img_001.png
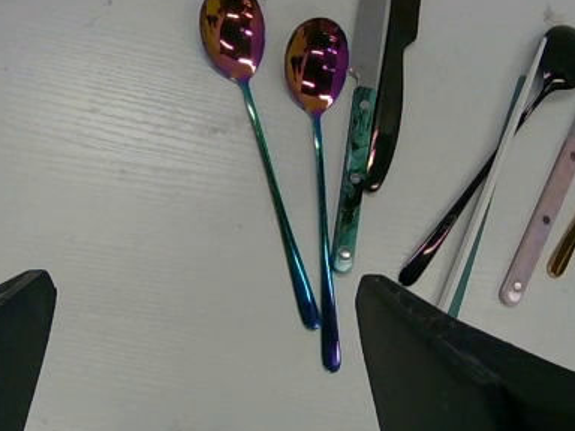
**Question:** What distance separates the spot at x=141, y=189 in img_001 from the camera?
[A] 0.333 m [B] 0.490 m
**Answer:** A

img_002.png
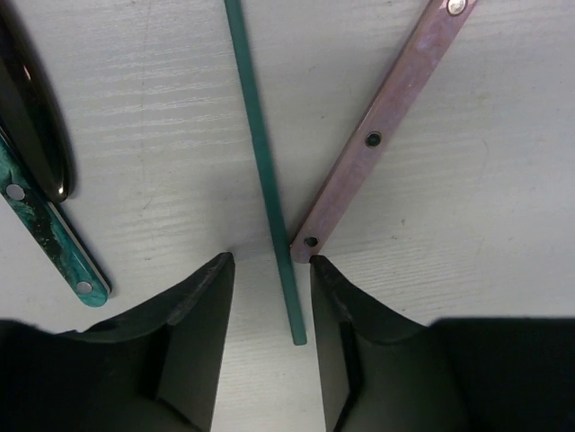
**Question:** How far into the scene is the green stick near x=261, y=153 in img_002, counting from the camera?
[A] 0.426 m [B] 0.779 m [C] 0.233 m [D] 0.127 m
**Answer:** D

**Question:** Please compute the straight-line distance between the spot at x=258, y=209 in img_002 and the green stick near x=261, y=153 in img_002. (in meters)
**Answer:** 0.023 m

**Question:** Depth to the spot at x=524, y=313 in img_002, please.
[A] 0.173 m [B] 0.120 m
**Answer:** A

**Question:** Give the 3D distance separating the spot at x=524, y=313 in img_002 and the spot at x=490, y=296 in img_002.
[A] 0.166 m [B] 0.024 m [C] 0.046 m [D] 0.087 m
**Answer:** B

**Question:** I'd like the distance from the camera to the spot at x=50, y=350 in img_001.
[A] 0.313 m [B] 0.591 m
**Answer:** A

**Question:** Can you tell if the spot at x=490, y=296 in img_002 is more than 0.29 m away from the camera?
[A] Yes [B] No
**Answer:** B

